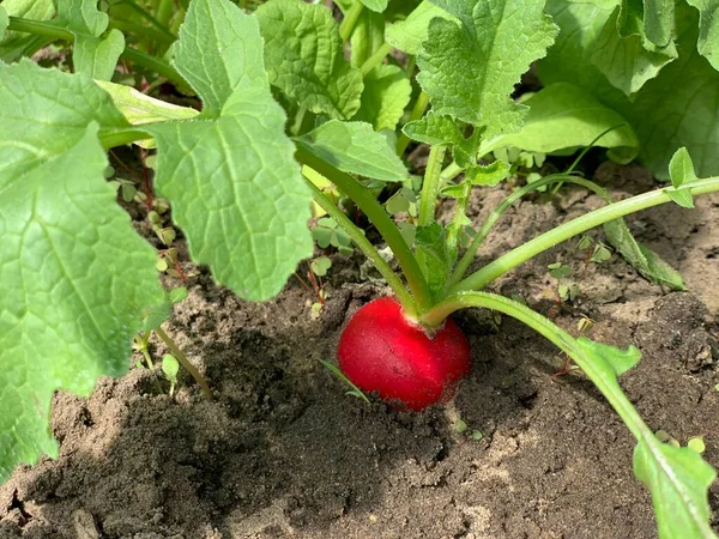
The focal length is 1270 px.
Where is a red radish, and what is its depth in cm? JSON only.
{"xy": [402, 356], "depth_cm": 37.0}
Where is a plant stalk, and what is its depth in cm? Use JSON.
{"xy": [70, 36], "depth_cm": 39.1}
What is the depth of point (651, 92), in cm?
43.1
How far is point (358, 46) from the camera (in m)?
0.435
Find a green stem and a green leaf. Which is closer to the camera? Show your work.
Green stem: pixel (554, 338), depth ≈ 32.6 cm
Green leaf: pixel (568, 123), depth ≈ 41.6 cm
Compare the depths: 32.6 < 41.6
Closer: green stem
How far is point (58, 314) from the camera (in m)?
0.293
